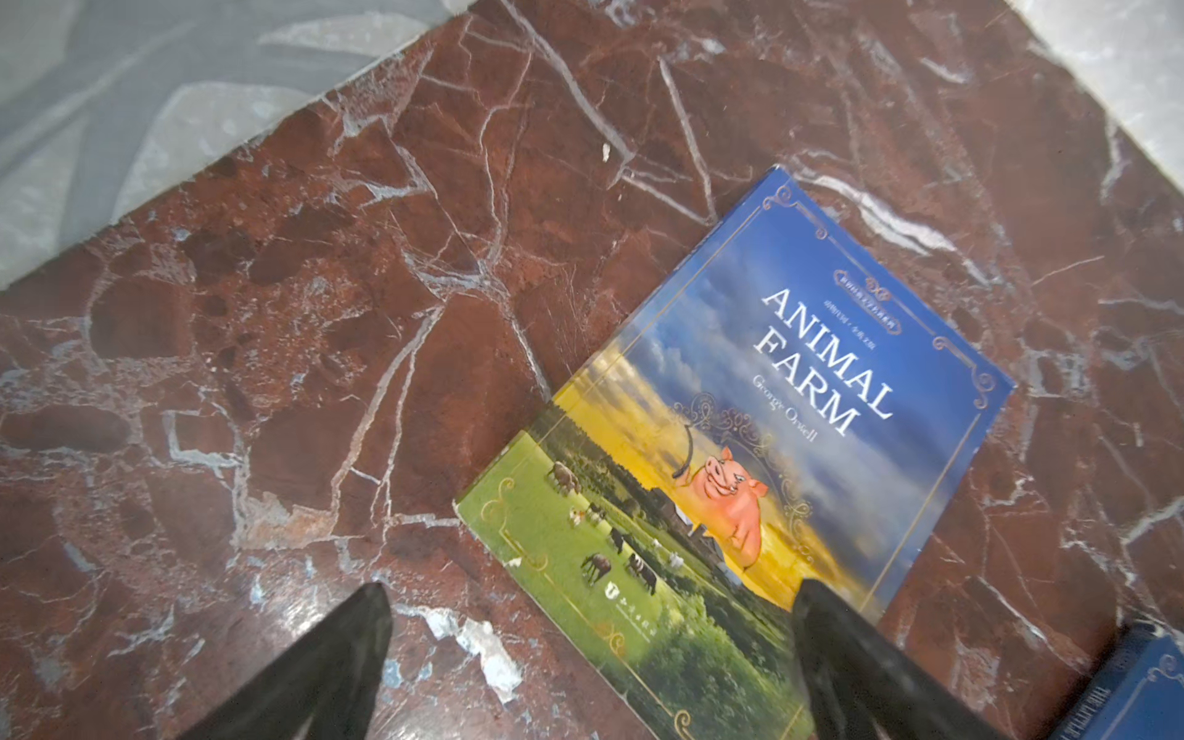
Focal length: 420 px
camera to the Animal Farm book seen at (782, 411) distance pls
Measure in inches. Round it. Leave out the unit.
7
